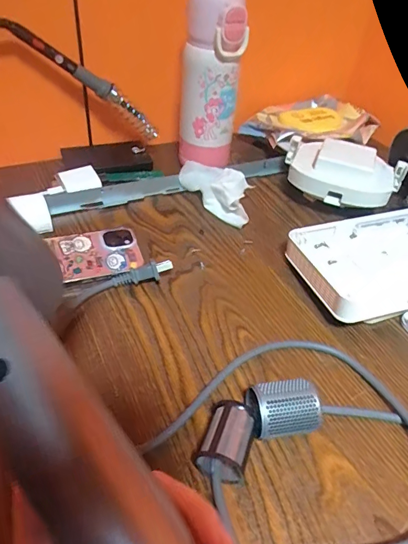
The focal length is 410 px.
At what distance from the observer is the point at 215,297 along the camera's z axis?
0.385 metres

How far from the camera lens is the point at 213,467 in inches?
10.60

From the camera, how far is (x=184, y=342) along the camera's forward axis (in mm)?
346

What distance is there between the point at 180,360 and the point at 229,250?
0.477 feet

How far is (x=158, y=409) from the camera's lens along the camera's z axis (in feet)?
1.001

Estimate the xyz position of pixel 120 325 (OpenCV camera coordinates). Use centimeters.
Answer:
(-7.2, 4.6, 35.1)

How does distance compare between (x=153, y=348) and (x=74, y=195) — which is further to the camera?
(x=74, y=195)

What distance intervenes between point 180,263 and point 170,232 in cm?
5.2

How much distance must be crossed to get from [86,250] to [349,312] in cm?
25.3

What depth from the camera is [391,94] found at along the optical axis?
0.742 meters

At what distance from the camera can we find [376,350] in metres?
0.358

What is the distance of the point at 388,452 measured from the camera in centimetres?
29.4

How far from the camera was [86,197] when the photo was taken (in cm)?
45.4

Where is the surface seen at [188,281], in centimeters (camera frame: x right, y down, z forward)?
(-1.6, 0.9, 39.8)

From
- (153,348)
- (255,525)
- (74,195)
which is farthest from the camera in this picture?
(74,195)

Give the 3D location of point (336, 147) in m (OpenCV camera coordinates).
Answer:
(0.155, -0.146, 0.475)

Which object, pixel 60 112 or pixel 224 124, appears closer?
pixel 224 124

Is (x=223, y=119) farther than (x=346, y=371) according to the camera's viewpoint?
Yes

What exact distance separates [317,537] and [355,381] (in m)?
0.125

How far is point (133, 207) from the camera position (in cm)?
46.8

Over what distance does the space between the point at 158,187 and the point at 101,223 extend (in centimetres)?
8.0

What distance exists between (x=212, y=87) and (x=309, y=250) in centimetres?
20.4

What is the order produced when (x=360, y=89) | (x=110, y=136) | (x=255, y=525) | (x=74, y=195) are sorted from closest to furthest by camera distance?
(x=255, y=525) → (x=74, y=195) → (x=110, y=136) → (x=360, y=89)
